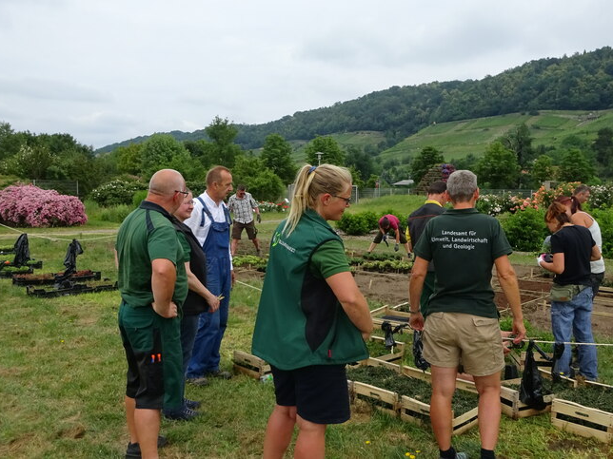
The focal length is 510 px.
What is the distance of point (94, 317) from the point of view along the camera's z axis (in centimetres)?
791

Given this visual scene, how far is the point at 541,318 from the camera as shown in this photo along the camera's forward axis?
24.4ft

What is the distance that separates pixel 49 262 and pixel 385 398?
11.8 meters

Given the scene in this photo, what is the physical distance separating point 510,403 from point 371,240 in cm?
1528

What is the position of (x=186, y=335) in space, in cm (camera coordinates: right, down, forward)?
(-96, 85, 417)

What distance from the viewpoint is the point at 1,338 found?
6.80 metres

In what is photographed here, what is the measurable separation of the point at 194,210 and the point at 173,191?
1352 millimetres

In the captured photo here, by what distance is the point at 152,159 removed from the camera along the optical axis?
68015mm

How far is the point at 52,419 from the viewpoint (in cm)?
432

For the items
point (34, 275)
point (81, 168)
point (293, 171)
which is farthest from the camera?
point (293, 171)

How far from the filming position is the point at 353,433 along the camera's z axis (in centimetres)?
391

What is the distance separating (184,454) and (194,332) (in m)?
0.93

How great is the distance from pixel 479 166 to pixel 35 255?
55032 mm

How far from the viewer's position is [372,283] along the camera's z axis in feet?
35.0

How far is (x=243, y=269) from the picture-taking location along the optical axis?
12.4 m

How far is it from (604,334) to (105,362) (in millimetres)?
6287

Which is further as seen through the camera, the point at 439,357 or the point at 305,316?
the point at 439,357

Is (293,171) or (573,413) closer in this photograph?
(573,413)

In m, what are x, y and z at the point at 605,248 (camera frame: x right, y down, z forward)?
(8.75, 0.56, 14.57)

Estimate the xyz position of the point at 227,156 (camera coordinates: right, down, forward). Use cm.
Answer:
(-887, -833, 5918)

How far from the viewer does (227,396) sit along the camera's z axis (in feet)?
15.5

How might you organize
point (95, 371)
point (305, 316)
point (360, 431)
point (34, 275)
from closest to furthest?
point (305, 316), point (360, 431), point (95, 371), point (34, 275)

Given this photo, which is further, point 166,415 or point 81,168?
point 81,168
